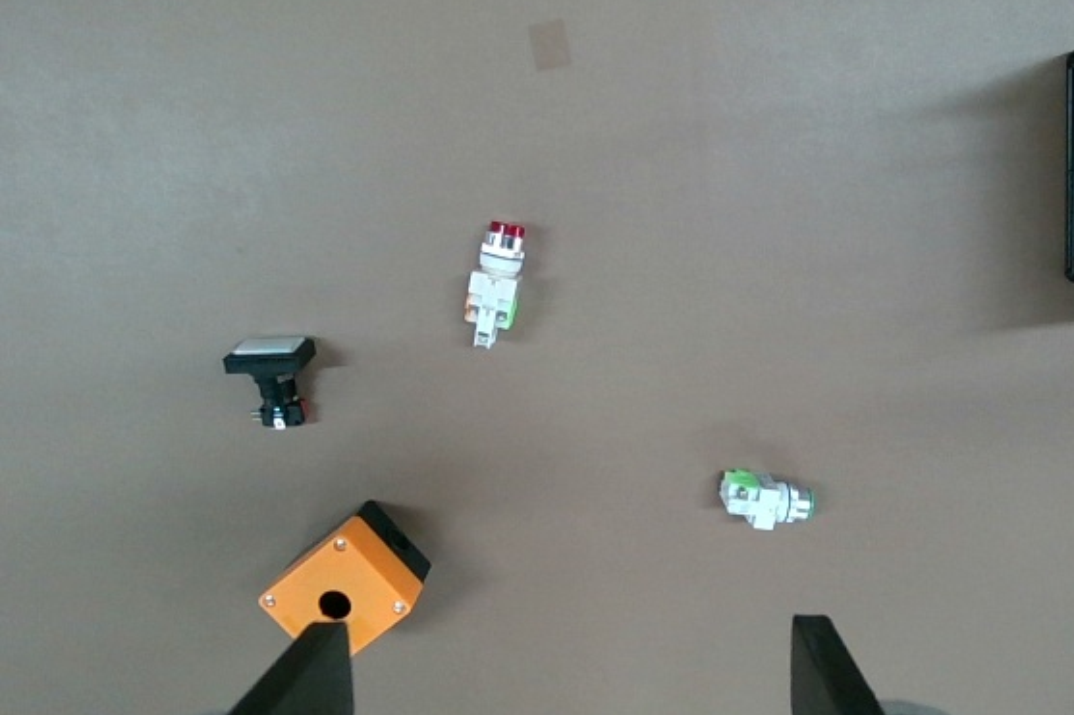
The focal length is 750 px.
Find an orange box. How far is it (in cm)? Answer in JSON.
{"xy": [361, 577], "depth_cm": 48.8}
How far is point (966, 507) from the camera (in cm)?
56.6
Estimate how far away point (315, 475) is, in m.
0.545
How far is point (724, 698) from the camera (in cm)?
59.4
